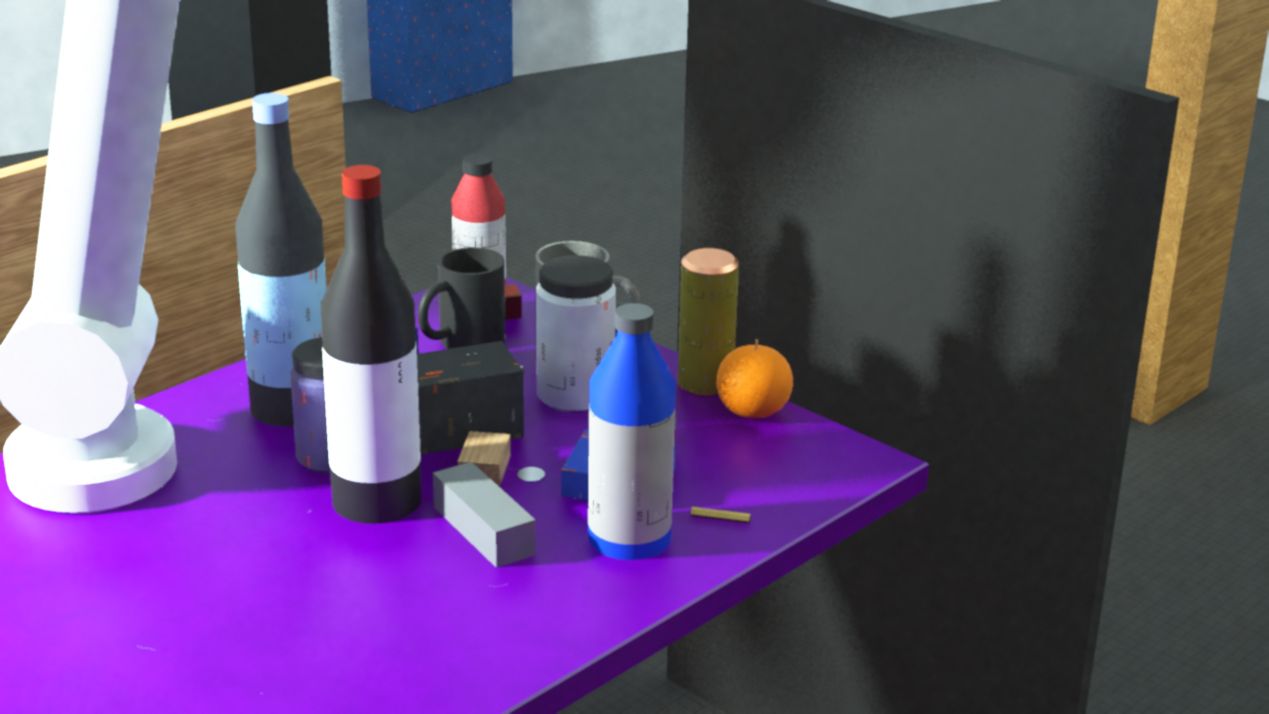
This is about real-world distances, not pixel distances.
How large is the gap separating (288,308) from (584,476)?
1.008 feet

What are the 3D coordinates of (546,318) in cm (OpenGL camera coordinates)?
(-8.0, 3.5, -178.4)

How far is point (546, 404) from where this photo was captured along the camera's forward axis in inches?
71.84

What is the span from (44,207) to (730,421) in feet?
2.090

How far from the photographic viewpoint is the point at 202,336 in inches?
85.84

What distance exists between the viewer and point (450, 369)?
1.747m

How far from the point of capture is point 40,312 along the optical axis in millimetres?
1598

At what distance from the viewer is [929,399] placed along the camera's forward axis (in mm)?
2167

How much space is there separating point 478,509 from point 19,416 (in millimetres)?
387

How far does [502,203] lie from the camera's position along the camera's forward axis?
200.5 centimetres

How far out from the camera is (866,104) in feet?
6.874

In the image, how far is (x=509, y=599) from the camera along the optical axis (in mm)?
1548

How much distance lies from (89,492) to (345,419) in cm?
23.0

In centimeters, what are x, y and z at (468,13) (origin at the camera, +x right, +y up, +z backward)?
(-39.3, 81.2, -463.4)

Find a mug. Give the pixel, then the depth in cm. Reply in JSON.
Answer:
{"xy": [467, 298], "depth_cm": 189.9}

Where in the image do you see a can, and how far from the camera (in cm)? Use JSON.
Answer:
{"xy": [706, 318], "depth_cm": 181.4}

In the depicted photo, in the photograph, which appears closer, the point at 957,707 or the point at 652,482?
the point at 652,482

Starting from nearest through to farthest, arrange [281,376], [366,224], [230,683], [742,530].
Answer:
[230,683], [366,224], [742,530], [281,376]

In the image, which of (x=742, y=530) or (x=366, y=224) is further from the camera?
(x=742, y=530)
